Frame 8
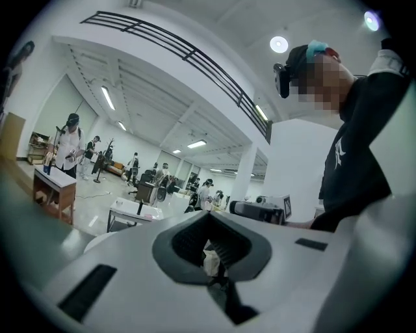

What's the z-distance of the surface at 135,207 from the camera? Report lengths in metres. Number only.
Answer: 1.11
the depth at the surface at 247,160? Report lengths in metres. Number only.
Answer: 2.10
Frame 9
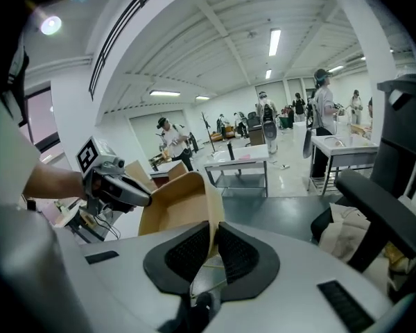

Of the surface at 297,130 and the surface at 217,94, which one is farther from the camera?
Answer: surface at 217,94
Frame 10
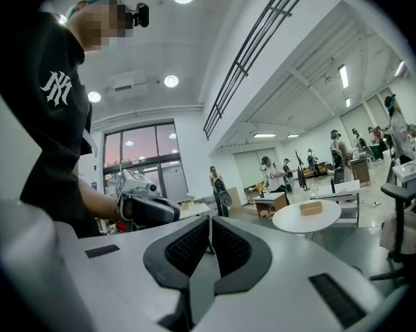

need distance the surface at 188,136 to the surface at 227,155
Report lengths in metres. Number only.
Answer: 1.99
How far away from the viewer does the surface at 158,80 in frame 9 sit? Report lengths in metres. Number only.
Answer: 2.27
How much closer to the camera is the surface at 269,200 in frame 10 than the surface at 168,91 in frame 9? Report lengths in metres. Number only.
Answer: 1.03
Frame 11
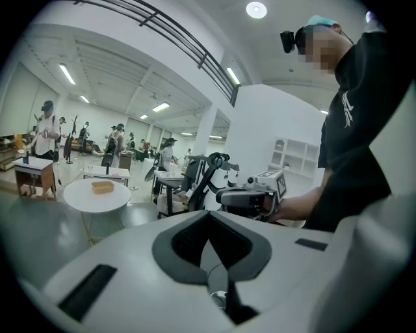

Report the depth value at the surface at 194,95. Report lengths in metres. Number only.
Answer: 1.91
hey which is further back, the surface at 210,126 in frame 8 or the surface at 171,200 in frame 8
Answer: surface at 171,200 in frame 8
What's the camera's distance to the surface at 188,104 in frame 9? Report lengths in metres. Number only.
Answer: 5.51
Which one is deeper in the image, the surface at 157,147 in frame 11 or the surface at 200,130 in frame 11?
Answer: surface at 157,147 in frame 11
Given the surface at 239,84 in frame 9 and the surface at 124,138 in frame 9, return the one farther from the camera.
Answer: surface at 239,84 in frame 9
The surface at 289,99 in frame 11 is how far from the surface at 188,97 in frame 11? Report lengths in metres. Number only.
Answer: 2.75
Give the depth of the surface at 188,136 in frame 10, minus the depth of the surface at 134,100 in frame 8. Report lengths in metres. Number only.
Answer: 2.23
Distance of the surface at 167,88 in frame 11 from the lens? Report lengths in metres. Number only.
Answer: 2.15
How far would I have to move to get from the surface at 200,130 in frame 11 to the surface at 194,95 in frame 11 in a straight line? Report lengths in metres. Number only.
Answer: 0.82
